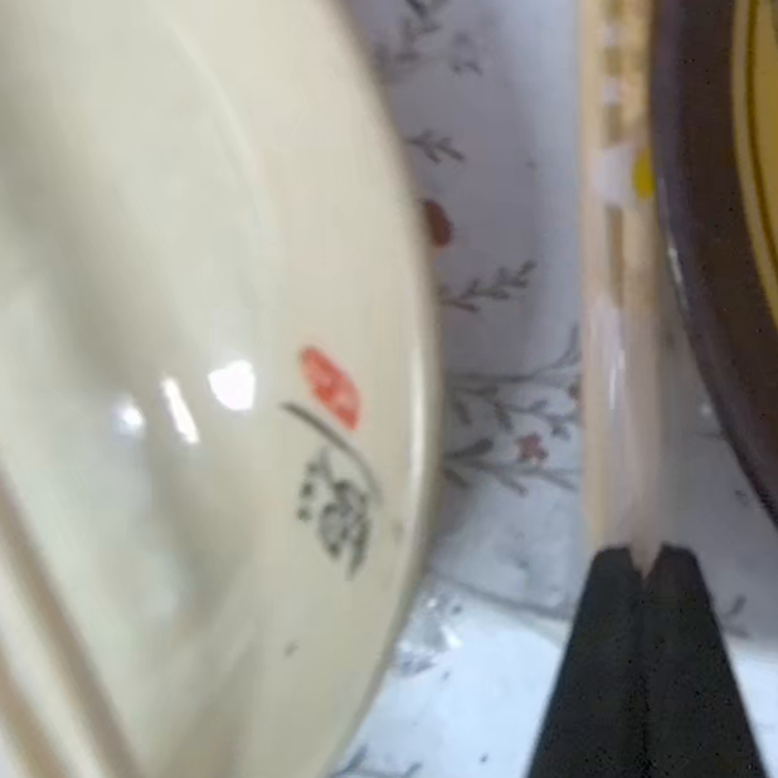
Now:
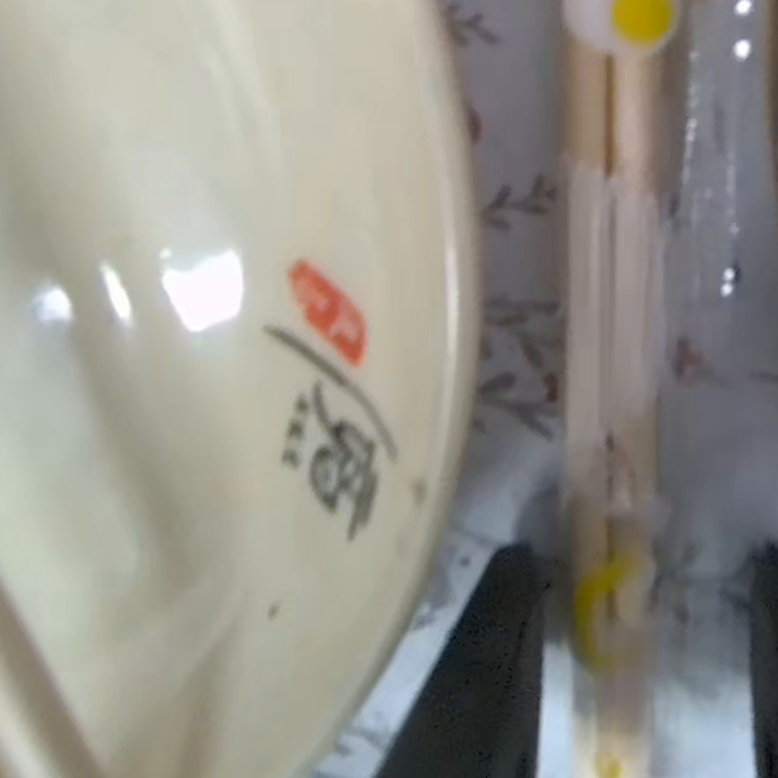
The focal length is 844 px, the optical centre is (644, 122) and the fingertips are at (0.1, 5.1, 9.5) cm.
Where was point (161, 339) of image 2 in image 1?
[203, 418]
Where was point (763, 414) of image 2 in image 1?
[703, 467]
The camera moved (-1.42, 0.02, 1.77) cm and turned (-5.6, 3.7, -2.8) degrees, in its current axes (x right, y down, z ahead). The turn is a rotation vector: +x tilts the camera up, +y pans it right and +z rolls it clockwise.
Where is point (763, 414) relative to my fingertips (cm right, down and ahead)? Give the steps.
In image 1: (703, 467)
Lens distortion: small
With the camera's turn undone = (703, 467) rotated by (5.6, -3.7, 2.8) degrees = (633, 375)
Shift in x = 633 - 763 = -130 px
Pixels from centre = 633 - 644 = -11 px
Depth = (focal length * move right - pixels from centre * move ahead) / shift = (844 * (-1.42) - (-11) * 1.77) / (-130) = (-1198.48 - (-19.47)) / (-130) = -1179.01 / (-130) = 9.1 cm
Right of the camera: about 1.3 cm
Down from the camera: about 2.9 cm
Offset = (right, down, depth) - fingertips = (1.3, 2.9, 9.1) - (0.1, 5.1, 9.5) = (1.2, -2.2, -0.4) cm
Would the fingertips close on that exact spot? no
